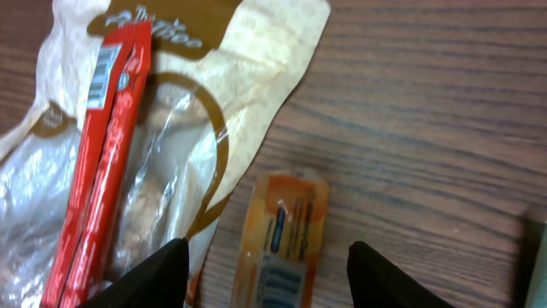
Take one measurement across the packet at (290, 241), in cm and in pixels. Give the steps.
True size ≈ 2.6 cm
Edge pixels: (242, 234), (320, 246)
Size in pixels = √((320 - 242)² + (246 - 234)²) = 79 px
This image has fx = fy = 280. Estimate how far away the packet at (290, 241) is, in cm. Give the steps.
Depth = focal length · true size / size in pixels = 280 · 2.6 / 79 = 9.2 cm
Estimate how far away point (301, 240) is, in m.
0.088
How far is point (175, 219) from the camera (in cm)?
12.9
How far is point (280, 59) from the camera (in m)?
0.133
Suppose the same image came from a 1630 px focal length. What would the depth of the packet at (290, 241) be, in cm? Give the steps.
Depth = focal length · true size / size in pixels = 1630 · 2.6 / 79 = 53.6 cm
